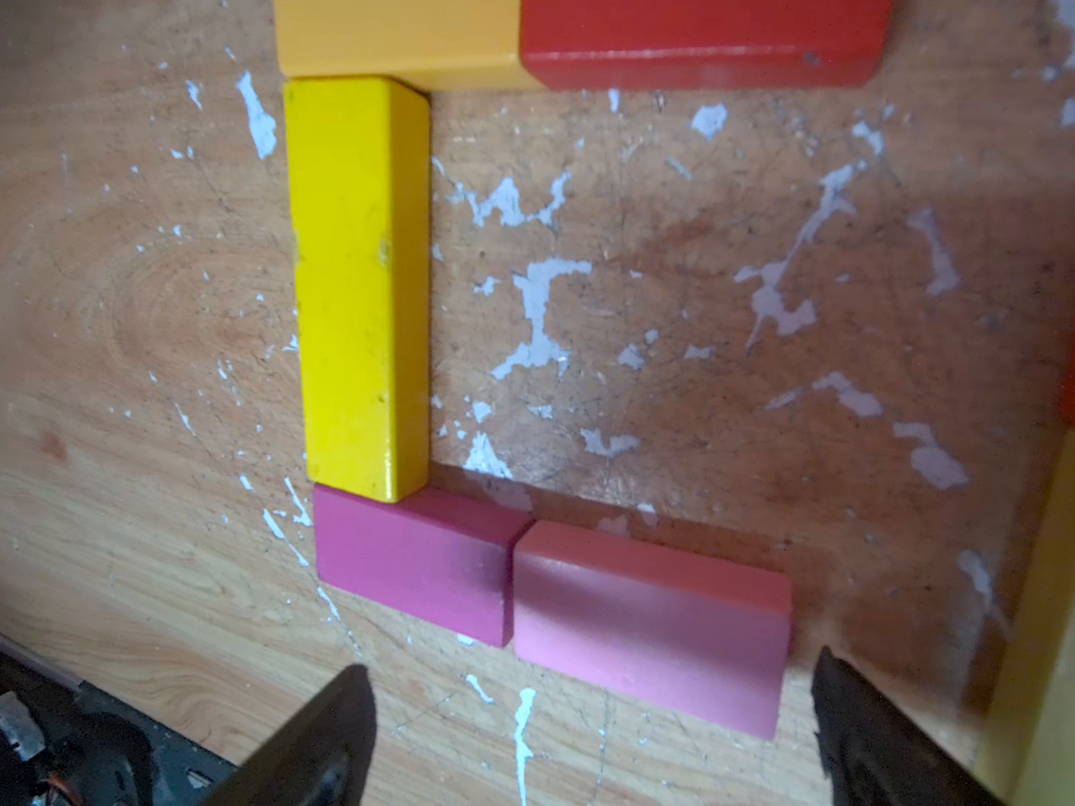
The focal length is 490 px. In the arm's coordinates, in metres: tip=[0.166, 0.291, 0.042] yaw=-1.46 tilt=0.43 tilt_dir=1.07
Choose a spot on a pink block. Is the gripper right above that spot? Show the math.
Pink block: at (665, 625)
Where the gripper would land: (623, 641)
Offset right in the picture ≈ 0.009 m
Offset up in the picture ≈ 0.006 m
Picture right, in the arm's axes = (cos(yaw), sin(yaw)) = (cos(-1.46), sin(-1.46)) = (0.111, -0.994)
Picture up, in the arm's axes = (-sin(yaw), cos(yaw)) = (0.994, 0.111)
Move = offset right * picture right + offset up * picture up = 0.009 * (0.111, -0.994) + 0.006 * (0.994, 0.111) = (0.007, -0.008) m
Goal = tip + move = (0.166, 0.291) + (0.007, -0.008) = (0.173, 0.283) m
Distance to move = sqrt(0.007^2 + (-0.008)^2) = 0.011 m
Lined up (within 0.02 m)? 0.011 < 0.02, so yes
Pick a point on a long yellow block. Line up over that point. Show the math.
Long yellow block: at (356, 123)
Where the gripper would land: (623, 641)
Offset right in the picture ≈ -0.062 m
Offset up in the picture ≈ 0.104 m
Picture right, in the arm's axes = (cos(yaw), sin(yaw)) = (cos(-1.46), sin(-1.46)) = (0.111, -0.994)
Picture up, in the arm's axes = (-sin(yaw), cos(yaw)) = (0.994, 0.111)
Move = offset right * picture right + offset up * picture up = -0.062 * (0.111, -0.994) + 0.104 * (0.994, 0.111) = (0.096, 0.073) m
Goal = tip + move = (0.166, 0.291) + (0.096, 0.073) = (0.262, 0.364) m
Distance to move = sqrt(0.096^2 + 0.073^2) = 0.121 m
Already lined up (within 0.02 m)? 0.121 >= 0.02, so no
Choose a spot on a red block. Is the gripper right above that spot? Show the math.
Red block: at (602, 35)
Where the gripper would land: (623, 641)
Offset right in the picture ≈ -0.005 m
Offset up in the picture ≈ 0.111 m
Picture right, in the arm's axes = (cos(yaw), sin(yaw)) = (cos(-1.46), sin(-1.46)) = (0.111, -0.994)
Picture up, in the arm's axes = (-sin(yaw), cos(yaw)) = (0.994, 0.111)
Move = offset right * picture right + offset up * picture up = -0.005 * (0.111, -0.994) + 0.111 * (0.994, 0.111) = (0.110, 0.017) m
Goal = tip + move = (0.166, 0.291) + (0.110, 0.017) = (0.276, 0.308) m
Distance to move = sqrt(0.110^2 + 0.017^2) = 0.111 m
Lined up (within 0.02 m)? 0.111 >= 0.02, so no
